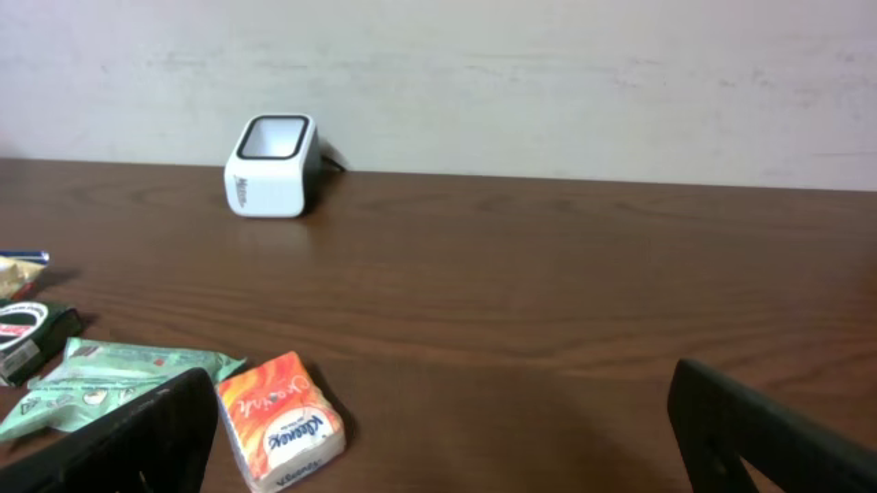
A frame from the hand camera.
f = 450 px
Query: Where is the orange packet located with respect to the camera? Answer as x, y, z in inches, with axes x right, y down, z forward.
Result: -3.2, 3.9, 9.4
Query: In the camera frame (x right, y down, z forward), what are the coordinates of the mint-green pouch if the origin is placed at the point where the gripper's fingertips meet? Use inches.
Result: -8.1, 1.8, 7.1
